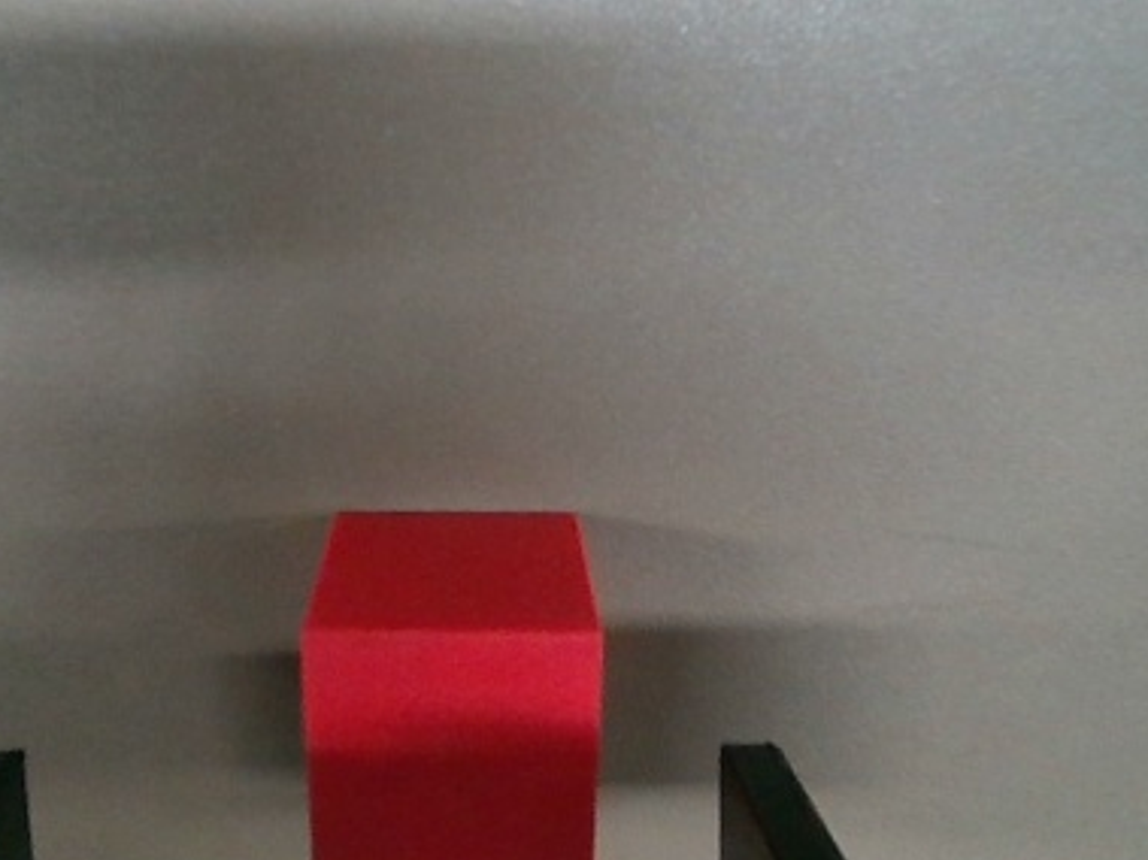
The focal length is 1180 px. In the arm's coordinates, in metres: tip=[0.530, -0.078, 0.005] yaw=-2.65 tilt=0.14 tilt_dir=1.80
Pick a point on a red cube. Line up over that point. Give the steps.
Red cube: at (455, 652)
Going straight down, the gripper lands at: (375, 767)
Offset right in the image ≈ 0.012 m
Offset up in the image ≈ 0.030 m
Image right, in the arm's axes = (cos(yaw), sin(yaw)) = (cos(-2.65), sin(-2.65)) = (-0.882, -0.472)
Image up, in the arm's axes = (-sin(yaw), cos(yaw)) = (0.472, -0.882)
Move = offset right × image right + offset up × image up = 0.012 × (-0.882, -0.472) + 0.030 × (0.472, -0.882) = (0.004, -0.032) m
Target = tip + move = (0.530, -0.078) + (0.004, -0.032) = (0.534, -0.110) m
Length of the move = √(0.004² + (-0.032)²) = 0.032 m
Lined up to begin with (within 0.02 m)? 0.032 ≥ 0.02, so no
